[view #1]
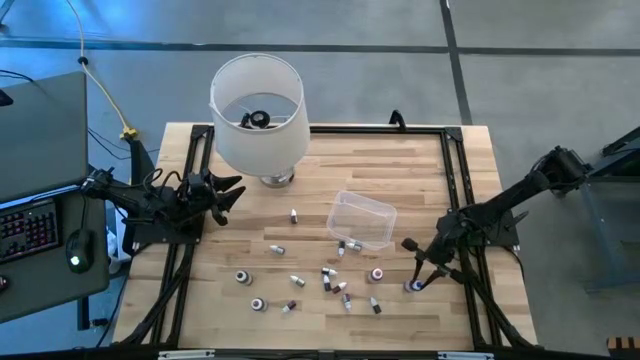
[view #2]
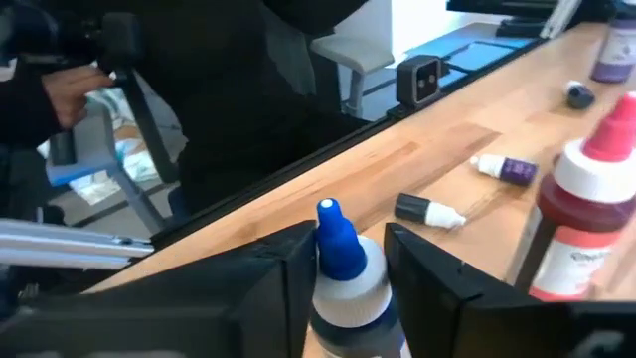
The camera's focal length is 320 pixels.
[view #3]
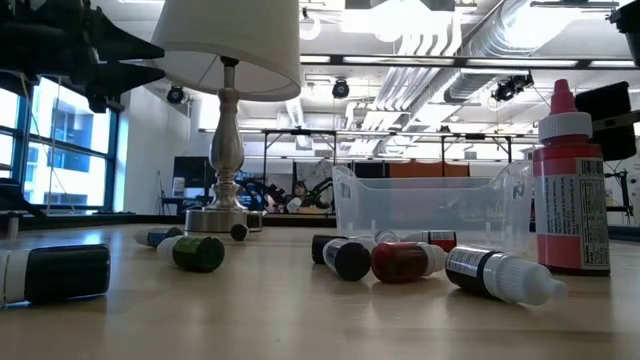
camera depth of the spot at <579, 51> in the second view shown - 404mm
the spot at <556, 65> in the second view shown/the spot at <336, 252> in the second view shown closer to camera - the spot at <336, 252> in the second view shown
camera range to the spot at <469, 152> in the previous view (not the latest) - 275mm
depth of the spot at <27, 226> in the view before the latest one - 232mm
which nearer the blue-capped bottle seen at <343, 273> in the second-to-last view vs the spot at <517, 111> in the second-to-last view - the blue-capped bottle seen at <343, 273> in the second-to-last view
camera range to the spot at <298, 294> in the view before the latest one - 73mm
